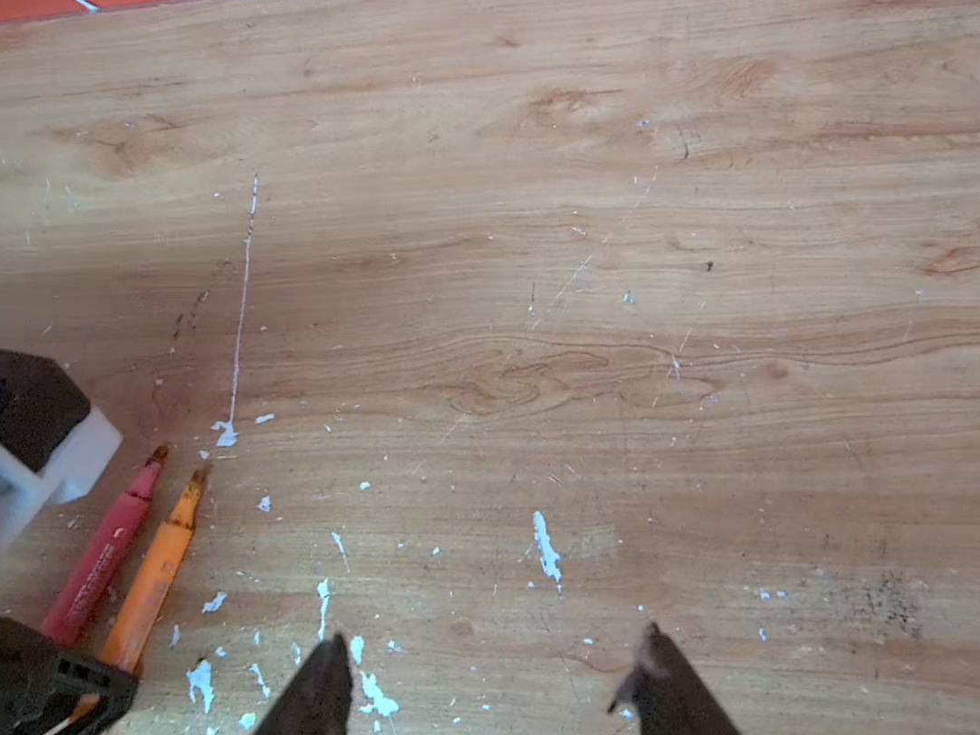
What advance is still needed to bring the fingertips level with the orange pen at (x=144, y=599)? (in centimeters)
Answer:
13.3
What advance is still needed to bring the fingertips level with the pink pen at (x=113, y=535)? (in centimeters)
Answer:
15.5
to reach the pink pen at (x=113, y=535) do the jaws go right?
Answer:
No
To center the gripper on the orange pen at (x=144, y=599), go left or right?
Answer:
left
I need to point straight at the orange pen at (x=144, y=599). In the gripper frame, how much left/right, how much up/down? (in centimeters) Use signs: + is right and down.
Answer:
-15.7, 14.3
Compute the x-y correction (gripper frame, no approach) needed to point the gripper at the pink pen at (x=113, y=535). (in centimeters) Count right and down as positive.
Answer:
-17.8, 12.8
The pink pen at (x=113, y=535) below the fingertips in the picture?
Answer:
No
